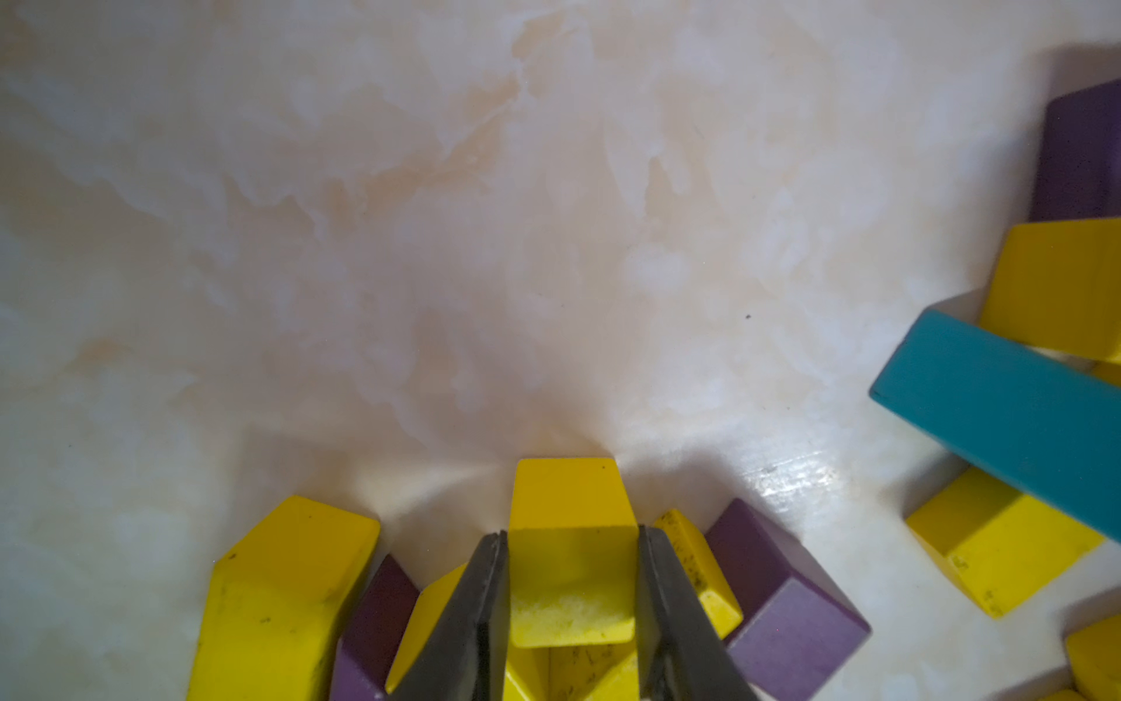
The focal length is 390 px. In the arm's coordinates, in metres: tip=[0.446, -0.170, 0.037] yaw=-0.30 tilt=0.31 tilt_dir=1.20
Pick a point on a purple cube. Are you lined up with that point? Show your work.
Purple cube: at (364, 655)
Where the gripper would land: (565, 557)
Error right in the picture ~ -0.050 m
Error up in the picture ~ -0.024 m
Picture right, in the arm's axes = (cos(yaw), sin(yaw)) = (cos(-0.30), sin(-0.30)) = (0.955, -0.296)
Picture up, in the arm's axes = (-sin(yaw), cos(yaw)) = (0.296, 0.955)
Move = error right * picture right + error up * picture up = -0.050 * (0.955, -0.296) + (-0.024) * (0.296, 0.955) = (-0.055, -0.008) m
Target = tip + move = (0.446, -0.170) + (-0.055, -0.008) = (0.391, -0.178) m
Distance to move = sqrt((-0.055)**2 + (-0.008)**2) = 0.056 m
Lined up (within 0.02 m)? 0.056 >= 0.02, so no
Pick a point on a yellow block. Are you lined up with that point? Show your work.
Yellow block: at (285, 578)
Where the gripper would land: (565, 557)
Error right in the picture ~ -0.066 m
Error up in the picture ~ -0.003 m
Picture right, in the arm's axes = (cos(yaw), sin(yaw)) = (cos(-0.30), sin(-0.30)) = (0.955, -0.296)
Picture up, in the arm's axes = (-sin(yaw), cos(yaw)) = (0.296, 0.955)
Move = error right * picture right + error up * picture up = -0.066 * (0.955, -0.296) + (-0.003) * (0.296, 0.955) = (-0.064, 0.017) m
Target = tip + move = (0.446, -0.170) + (-0.064, 0.017) = (0.382, -0.153) m
Distance to move = sqrt((-0.064)**2 + 0.017**2) = 0.066 m
Lined up (within 0.02 m)? 0.066 >= 0.02, so no
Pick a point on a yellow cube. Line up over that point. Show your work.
Yellow cube: at (1002, 544)
Where the gripper would land: (565, 557)
Error right in the picture ~ 0.123 m
Error up in the picture ~ -0.007 m (measured parallel to the ground, though from here the point appears above the landing spot)
Picture right, in the arm's axes = (cos(yaw), sin(yaw)) = (cos(-0.30), sin(-0.30)) = (0.955, -0.296)
Picture up, in the arm's axes = (-sin(yaw), cos(yaw)) = (0.296, 0.955)
Move = error right * picture right + error up * picture up = 0.123 * (0.955, -0.296) + (-0.007) * (0.296, 0.955) = (0.115, -0.043) m
Target = tip + move = (0.446, -0.170) + (0.115, -0.043) = (0.561, -0.213) m
Distance to move = sqrt(0.115**2 + (-0.043)**2) = 0.123 m
Already lined up (within 0.02 m)? 0.123 >= 0.02, so no
